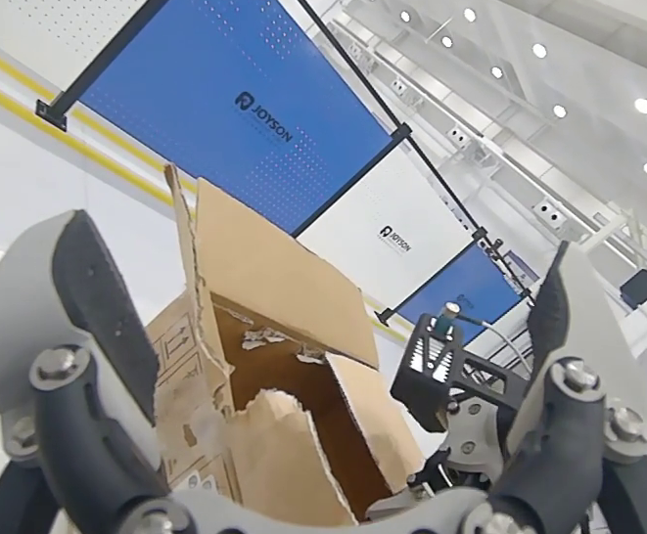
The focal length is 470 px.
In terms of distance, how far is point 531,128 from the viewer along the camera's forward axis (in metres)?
7.104

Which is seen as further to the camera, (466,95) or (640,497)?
(466,95)

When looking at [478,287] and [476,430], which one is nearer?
[476,430]

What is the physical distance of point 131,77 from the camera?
1.968 meters

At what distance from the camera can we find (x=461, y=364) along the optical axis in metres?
0.310

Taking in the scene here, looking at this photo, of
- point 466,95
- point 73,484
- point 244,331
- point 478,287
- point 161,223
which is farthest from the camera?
point 466,95

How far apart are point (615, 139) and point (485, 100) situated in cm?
204.2

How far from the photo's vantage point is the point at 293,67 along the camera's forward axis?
2.161m

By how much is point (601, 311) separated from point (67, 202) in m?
1.888

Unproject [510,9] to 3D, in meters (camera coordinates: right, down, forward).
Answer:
(2.757, -3.797, 6.487)

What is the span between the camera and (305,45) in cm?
210.2

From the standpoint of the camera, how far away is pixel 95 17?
1761 millimetres

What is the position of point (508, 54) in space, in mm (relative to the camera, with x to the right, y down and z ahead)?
(2867, -3291, 6905)

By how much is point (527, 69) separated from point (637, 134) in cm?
188.3

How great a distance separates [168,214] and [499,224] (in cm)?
573.9

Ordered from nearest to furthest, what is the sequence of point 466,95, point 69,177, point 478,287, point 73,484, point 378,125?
1. point 73,484
2. point 69,177
3. point 378,125
4. point 478,287
5. point 466,95

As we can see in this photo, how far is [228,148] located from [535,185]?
5645 mm

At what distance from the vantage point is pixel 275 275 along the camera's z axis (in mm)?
478

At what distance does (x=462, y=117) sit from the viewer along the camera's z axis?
24.206 ft

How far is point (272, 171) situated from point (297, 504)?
245.0cm

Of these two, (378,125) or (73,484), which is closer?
(73,484)

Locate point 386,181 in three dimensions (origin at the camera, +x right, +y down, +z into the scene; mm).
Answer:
(389, -528, 2850)

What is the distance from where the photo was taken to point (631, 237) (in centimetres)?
614.2
